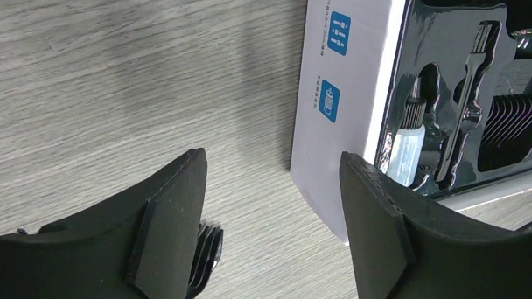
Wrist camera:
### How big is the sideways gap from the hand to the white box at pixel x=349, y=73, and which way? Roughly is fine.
32 mm right

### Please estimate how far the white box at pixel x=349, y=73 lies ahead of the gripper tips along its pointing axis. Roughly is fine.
28 mm

